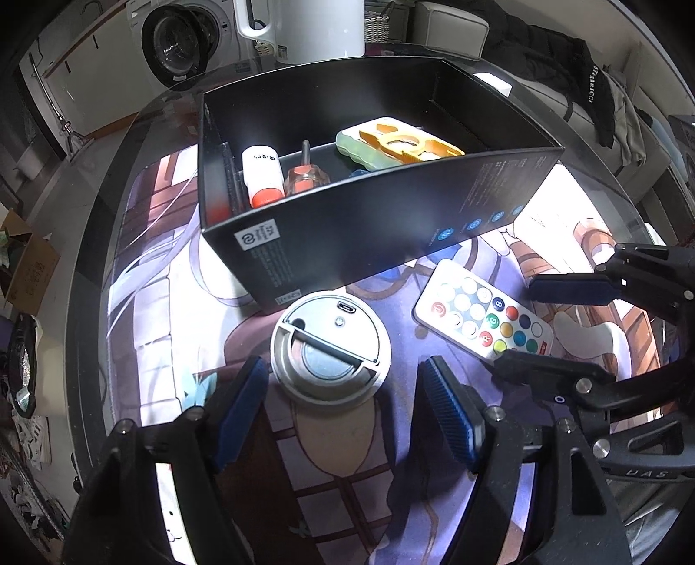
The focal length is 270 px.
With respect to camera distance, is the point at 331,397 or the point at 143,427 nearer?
the point at 143,427

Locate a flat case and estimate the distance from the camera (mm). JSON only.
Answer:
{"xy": [398, 141], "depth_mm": 139}

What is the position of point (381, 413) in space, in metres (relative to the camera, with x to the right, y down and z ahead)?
(0.016, 0.057, 0.113)

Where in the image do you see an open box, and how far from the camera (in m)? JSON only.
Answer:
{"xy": [369, 243], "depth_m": 0.109}

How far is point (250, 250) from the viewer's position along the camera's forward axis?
8.1 cm

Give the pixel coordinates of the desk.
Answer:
(100, 243)

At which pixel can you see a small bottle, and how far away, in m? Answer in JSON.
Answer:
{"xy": [260, 175], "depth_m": 0.145}

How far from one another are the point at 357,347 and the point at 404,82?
0.183 meters

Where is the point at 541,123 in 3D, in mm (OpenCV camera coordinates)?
(274, -233, 243)

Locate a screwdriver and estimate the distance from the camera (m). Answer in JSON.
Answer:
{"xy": [305, 173], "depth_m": 0.136}

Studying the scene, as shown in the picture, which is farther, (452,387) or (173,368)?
(173,368)

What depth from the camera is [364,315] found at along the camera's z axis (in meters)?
0.114

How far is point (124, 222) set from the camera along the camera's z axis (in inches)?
6.30

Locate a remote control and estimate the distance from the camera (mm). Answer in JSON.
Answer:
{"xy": [484, 314], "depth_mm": 125}

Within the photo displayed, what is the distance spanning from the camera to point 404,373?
4.74 inches

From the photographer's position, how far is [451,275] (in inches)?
5.31

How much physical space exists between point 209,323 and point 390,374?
0.097m

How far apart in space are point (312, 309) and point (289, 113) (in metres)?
0.129

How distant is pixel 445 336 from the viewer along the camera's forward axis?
12.4 cm

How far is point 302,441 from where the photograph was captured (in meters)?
0.107

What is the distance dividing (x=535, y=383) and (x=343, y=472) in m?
0.094

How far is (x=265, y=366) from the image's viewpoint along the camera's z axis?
113 millimetres

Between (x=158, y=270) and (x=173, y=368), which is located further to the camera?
(x=158, y=270)
